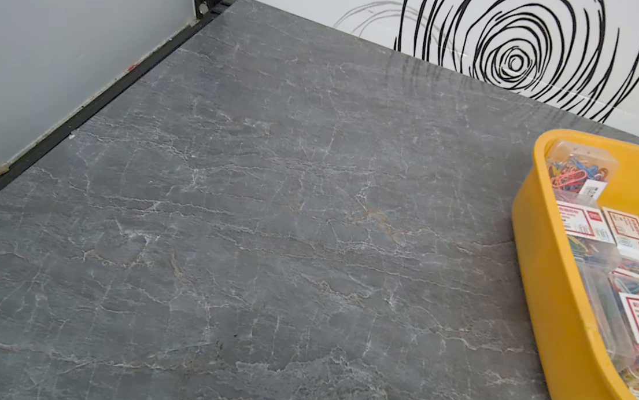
camera to point (318, 395) distance pls
Report lengths in mm. No need to be exact.
Depth: 228 millimetres.
camera to point (3, 186) distance pls
Report lengths in mm. No need to be exact.
Depth: 318 millimetres.
camera to point (410, 236) distance pls
Report lengths in mm. No need to be exact.
Depth: 324 millimetres.
camera to point (82, 8) distance pls
Report lengths in mm. No need to be exact.
Depth: 423 millimetres.
camera to point (608, 186) distance pls
Report lengths in mm. No need to be exact.
Depth: 345 millimetres.
camera to point (248, 327) distance pls
Report lengths in mm. No need to be exact.
Depth: 253 millimetres.
Tell me how far into the scene point (521, 336) sits, measured from the camera. Report lengths in mm. No need to be exact.
That's 273 millimetres.
